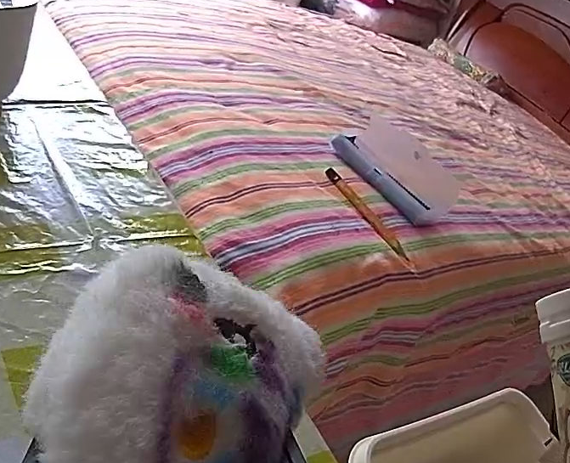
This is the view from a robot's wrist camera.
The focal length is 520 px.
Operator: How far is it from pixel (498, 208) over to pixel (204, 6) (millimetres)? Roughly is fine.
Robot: That's roughly 827 millimetres.
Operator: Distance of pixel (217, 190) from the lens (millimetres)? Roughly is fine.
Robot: About 488 millimetres.
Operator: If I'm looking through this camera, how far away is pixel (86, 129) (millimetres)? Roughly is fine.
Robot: Depth: 487 millimetres.
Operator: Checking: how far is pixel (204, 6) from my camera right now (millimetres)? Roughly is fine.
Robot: Estimated at 1185 millimetres.
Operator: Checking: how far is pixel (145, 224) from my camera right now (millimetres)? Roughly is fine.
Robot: I'd say 389 millimetres.
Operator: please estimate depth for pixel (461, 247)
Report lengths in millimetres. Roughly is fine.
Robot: The camera is 576 millimetres from pixel (461, 247).
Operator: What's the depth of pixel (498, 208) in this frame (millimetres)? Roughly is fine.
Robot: It's roughly 761 millimetres from the lens.
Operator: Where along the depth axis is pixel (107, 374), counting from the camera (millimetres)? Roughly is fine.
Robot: Close to 89 millimetres.
